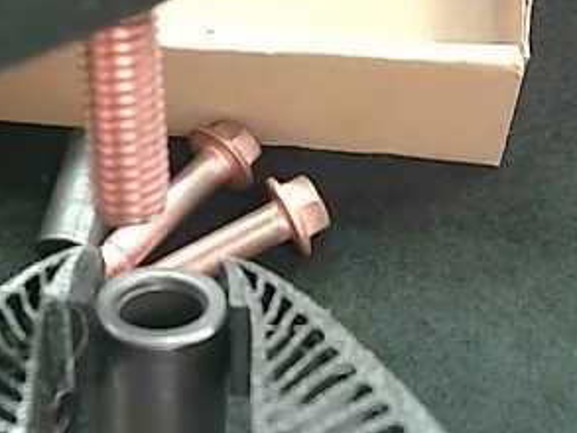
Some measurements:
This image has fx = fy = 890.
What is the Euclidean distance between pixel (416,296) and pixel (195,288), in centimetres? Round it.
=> 12 cm
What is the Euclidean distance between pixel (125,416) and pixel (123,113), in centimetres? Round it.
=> 4 cm
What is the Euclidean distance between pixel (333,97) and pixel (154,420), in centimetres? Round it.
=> 13 cm
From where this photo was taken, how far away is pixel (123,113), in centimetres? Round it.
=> 11 cm
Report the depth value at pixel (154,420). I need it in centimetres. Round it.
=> 12 cm
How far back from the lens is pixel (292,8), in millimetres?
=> 285 mm
